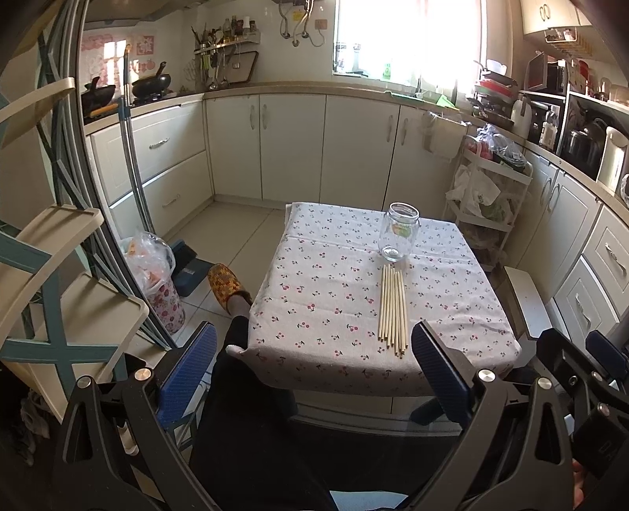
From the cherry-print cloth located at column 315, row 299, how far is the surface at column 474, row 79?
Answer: Estimated: 188.2 cm.
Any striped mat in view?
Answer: No.
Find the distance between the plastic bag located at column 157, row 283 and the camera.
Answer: Looks like 64.9 cm.
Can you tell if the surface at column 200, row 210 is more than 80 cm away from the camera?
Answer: Yes.
